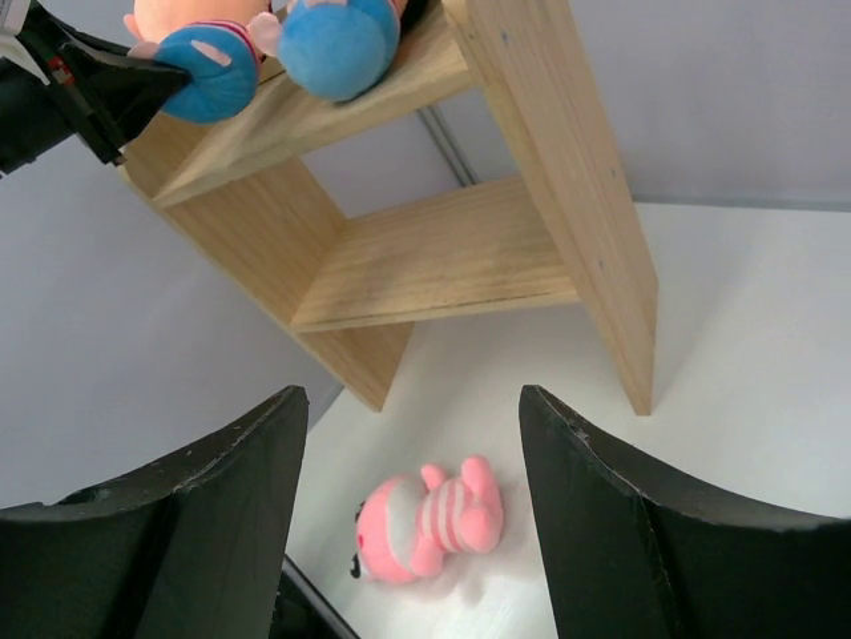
Check whether the pink pig at 415,519 measures more than 60 mm from side to side. Reply YES or NO. YES
What's the spatial distance between the pink pig at 415,519 and the shelf board at 466,252? approx. 294 mm
What's the physical length of the pink pig at 415,519? approx. 165 mm
From this vantage point, how far off is the shelf board at 466,252? approx. 564 mm
